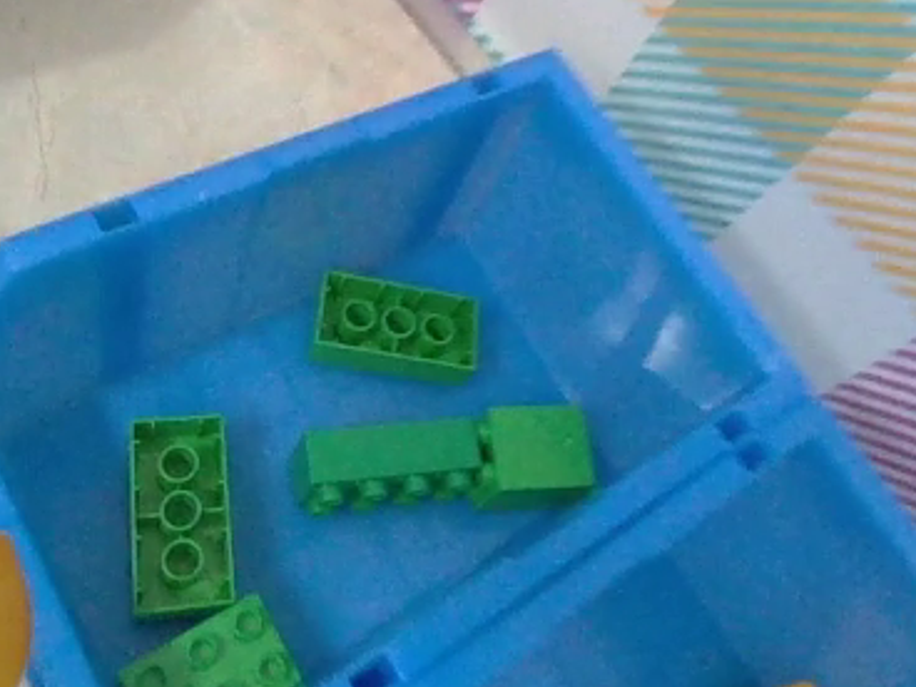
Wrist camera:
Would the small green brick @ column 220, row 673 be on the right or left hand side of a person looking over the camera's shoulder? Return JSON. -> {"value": "left"}
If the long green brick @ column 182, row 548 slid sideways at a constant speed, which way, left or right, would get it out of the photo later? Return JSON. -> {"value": "right"}
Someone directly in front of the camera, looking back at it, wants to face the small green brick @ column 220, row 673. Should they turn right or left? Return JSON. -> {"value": "right"}
